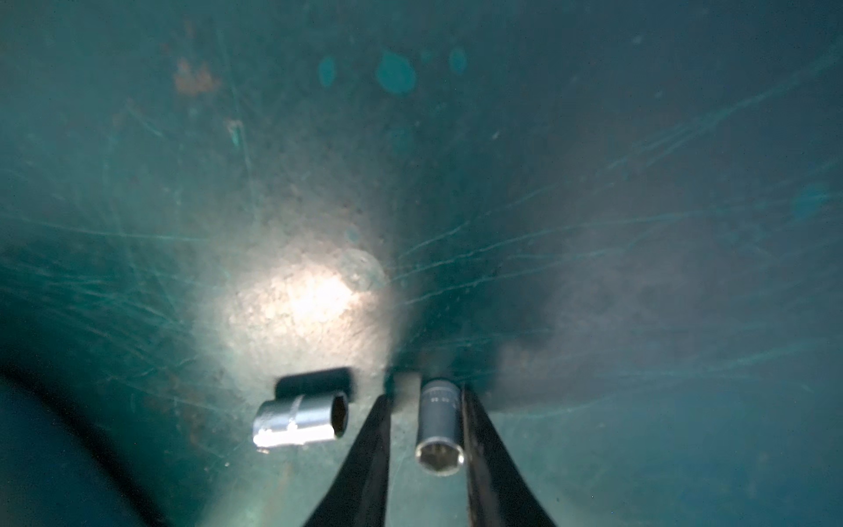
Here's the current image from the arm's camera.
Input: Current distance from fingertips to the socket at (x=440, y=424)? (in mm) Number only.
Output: 18
